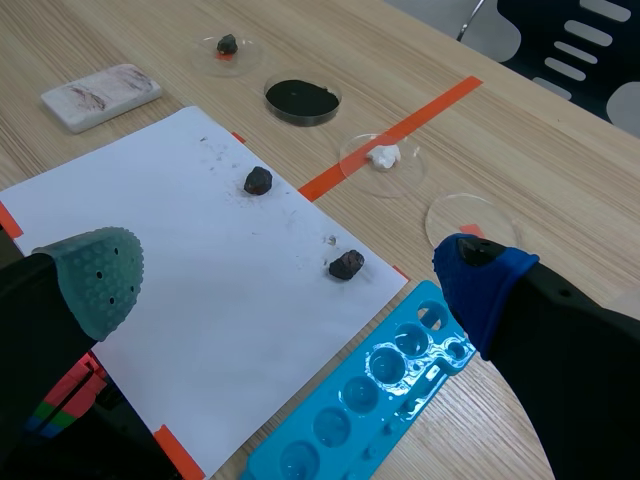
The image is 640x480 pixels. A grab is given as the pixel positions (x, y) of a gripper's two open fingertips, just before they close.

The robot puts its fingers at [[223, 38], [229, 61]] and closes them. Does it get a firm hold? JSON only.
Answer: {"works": true}

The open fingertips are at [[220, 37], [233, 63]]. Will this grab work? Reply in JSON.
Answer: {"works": true}

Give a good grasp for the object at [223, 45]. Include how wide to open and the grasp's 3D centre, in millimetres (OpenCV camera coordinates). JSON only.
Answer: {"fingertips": [[210, 52], [245, 49]], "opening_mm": 44, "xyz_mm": [-122, -233, 484]}

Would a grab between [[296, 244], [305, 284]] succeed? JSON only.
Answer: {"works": false, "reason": "misses"}

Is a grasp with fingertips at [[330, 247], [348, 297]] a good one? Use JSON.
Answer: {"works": true}

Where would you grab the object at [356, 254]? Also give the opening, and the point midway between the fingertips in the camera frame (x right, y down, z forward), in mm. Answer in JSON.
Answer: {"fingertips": [[339, 250], [353, 290]], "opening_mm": 39, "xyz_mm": [17, 27, 324]}

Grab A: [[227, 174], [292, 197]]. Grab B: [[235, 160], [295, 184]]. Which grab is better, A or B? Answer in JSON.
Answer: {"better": "A", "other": "slips"}

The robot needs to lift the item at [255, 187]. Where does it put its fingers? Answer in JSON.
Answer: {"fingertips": [[252, 160], [266, 210]]}

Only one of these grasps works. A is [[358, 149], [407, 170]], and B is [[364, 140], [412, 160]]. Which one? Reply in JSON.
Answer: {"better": "A", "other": "slips"}

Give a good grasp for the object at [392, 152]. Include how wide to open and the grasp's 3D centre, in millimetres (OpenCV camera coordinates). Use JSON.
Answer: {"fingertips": [[372, 143], [397, 179]], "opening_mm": 55, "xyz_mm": [60, -80, 405]}

